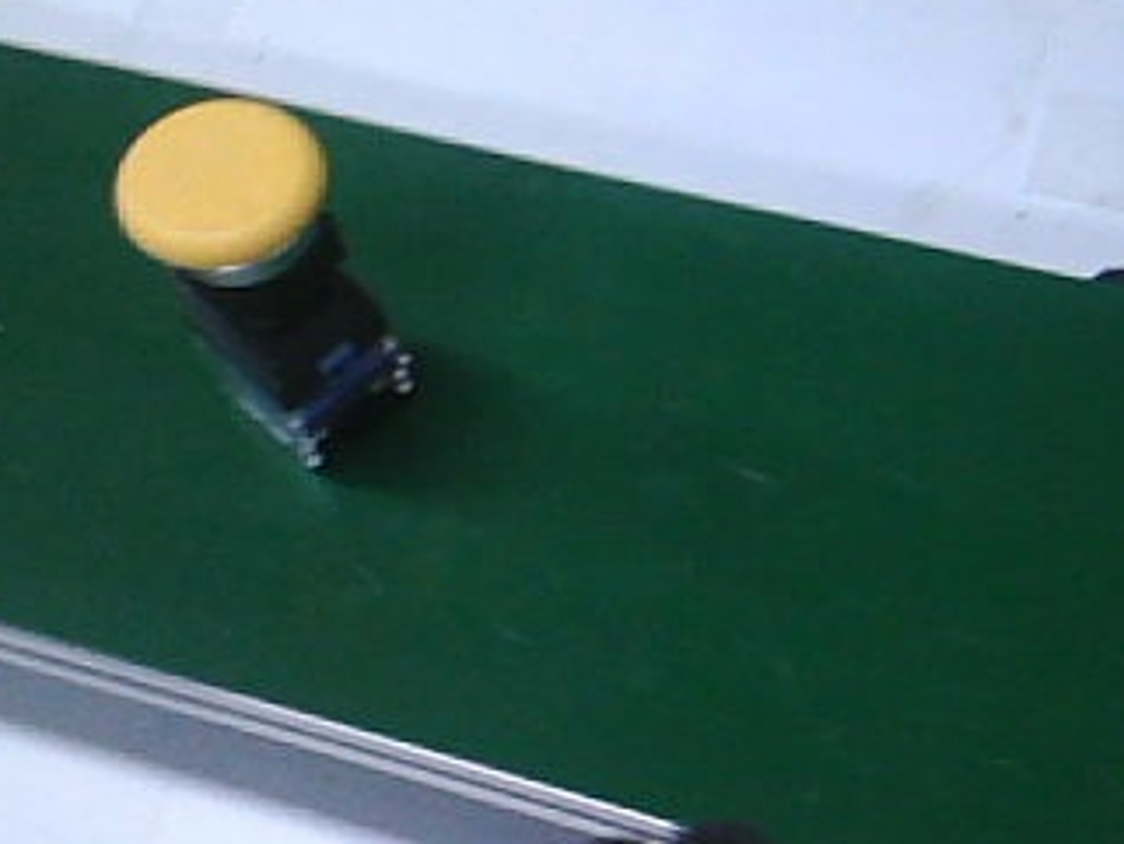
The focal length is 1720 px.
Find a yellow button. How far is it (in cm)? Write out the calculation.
Position in the image: (225, 180)
Edge pixels: (117, 183), (323, 183)
Apparent span = 323 - 117 = 206 px
True span ≈ 3.7 cm
Distance = focal length * true span / apparent span = 1720 * 3.7 / 206 = 30.9 cm
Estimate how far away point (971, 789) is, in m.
0.327
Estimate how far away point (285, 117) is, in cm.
31.8
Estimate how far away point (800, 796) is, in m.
0.328
